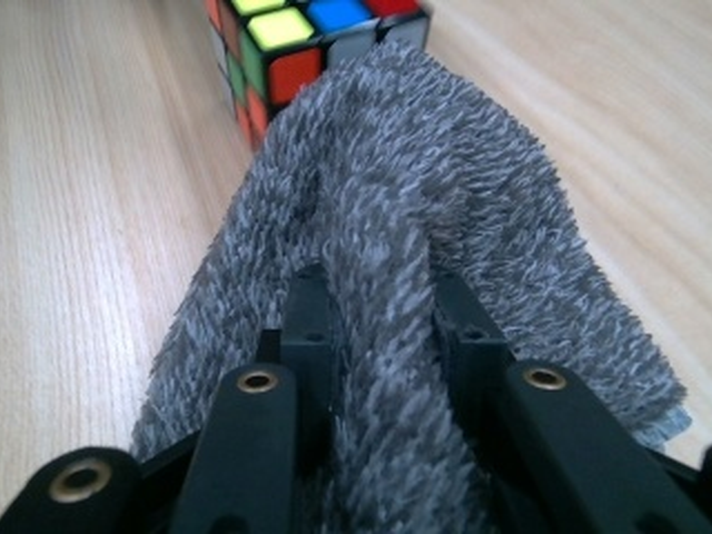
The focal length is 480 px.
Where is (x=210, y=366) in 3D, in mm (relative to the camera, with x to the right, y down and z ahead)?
(-28, 19, 91)

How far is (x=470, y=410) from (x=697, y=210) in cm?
16.2

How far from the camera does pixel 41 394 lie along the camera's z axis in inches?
5.18

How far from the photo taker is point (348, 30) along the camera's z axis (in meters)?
0.130

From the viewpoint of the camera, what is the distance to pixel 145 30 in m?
0.218

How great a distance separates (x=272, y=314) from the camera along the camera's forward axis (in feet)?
0.308

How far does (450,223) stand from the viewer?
0.093 m

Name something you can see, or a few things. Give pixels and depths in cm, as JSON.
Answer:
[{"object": "cloth", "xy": [419, 190], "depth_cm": 9.2}, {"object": "cube", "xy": [308, 43], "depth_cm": 13.5}]

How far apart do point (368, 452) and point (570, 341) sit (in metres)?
0.052

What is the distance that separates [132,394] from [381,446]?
95 millimetres

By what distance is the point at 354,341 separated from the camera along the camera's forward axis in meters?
0.077

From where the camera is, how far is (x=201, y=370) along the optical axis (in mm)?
91

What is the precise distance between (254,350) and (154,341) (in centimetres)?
6.6

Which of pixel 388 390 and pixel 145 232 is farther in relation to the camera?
pixel 145 232

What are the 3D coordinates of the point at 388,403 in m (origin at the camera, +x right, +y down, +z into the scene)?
(0.005, 0.020, 0.070)

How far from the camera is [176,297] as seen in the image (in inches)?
5.93

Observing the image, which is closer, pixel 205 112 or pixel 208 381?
pixel 208 381

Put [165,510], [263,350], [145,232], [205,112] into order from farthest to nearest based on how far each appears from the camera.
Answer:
[205,112] → [145,232] → [263,350] → [165,510]
